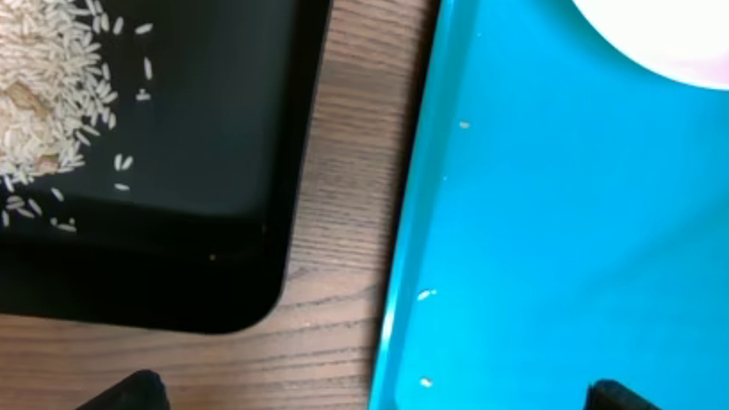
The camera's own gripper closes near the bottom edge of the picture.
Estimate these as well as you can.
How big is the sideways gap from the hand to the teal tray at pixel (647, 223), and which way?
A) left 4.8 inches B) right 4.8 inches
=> B
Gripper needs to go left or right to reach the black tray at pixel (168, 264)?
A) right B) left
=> B
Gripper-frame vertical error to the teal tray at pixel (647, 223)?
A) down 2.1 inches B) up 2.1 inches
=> A
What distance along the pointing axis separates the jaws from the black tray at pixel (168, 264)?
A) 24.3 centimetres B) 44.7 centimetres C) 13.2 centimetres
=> C
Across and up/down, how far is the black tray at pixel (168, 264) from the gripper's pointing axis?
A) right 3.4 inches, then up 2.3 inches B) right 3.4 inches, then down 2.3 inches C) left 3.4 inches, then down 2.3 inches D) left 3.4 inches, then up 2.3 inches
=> C
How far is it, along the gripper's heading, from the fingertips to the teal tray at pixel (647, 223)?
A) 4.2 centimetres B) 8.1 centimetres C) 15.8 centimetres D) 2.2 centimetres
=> C
